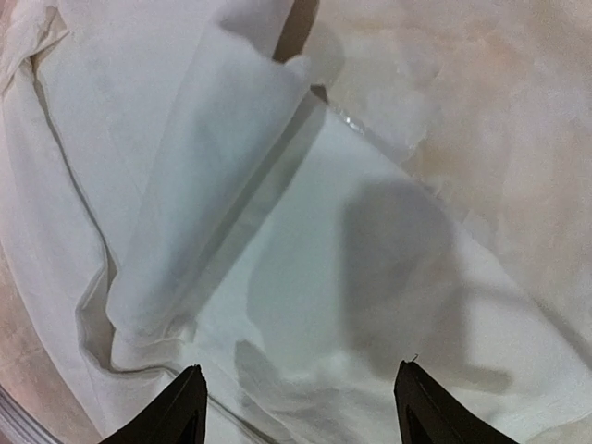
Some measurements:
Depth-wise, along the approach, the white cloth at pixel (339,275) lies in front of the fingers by 3 cm.
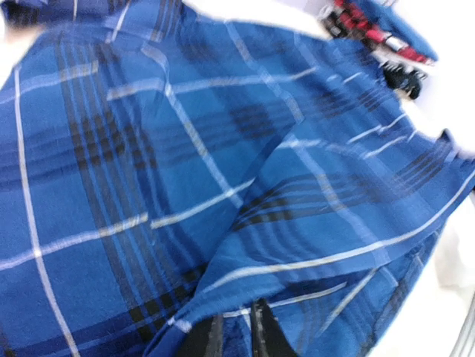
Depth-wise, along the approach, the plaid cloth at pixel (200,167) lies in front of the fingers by 10 cm.
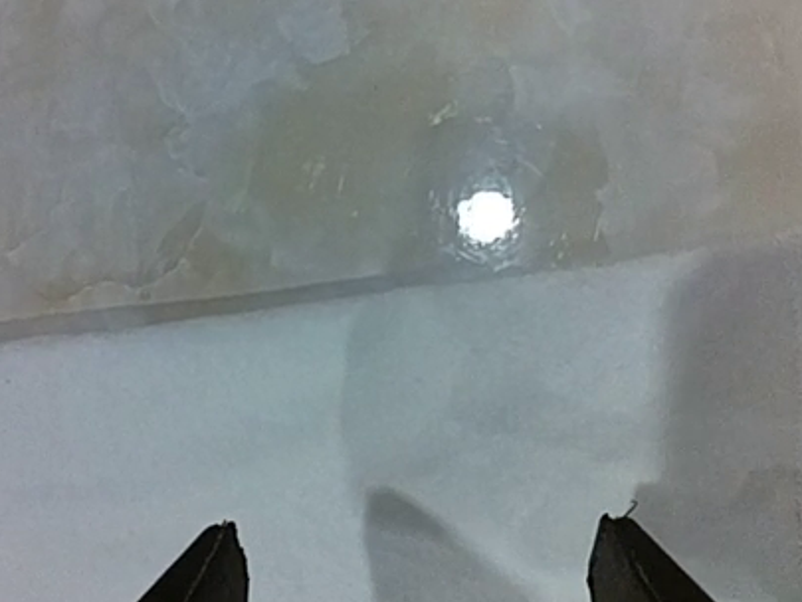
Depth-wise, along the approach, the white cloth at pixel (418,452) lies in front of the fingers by 4 cm.
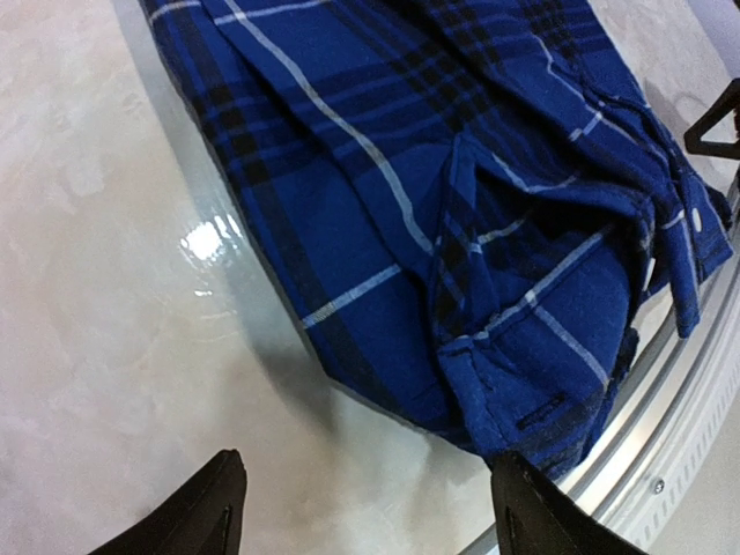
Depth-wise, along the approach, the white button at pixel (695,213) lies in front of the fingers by 9 cm.
